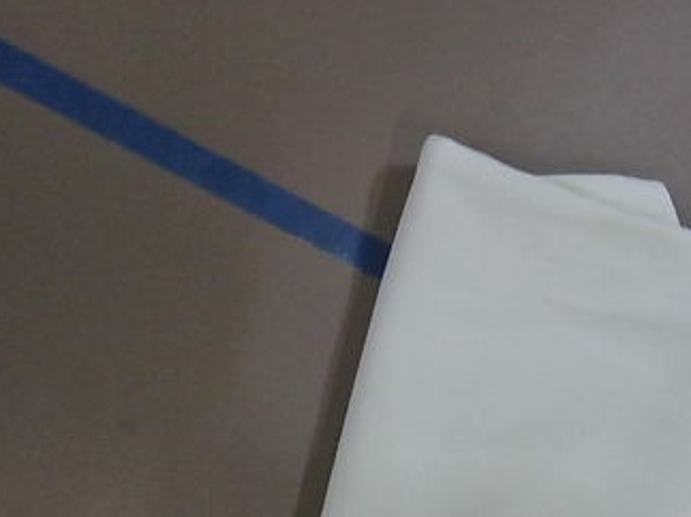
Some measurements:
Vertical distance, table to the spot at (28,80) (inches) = 0.0
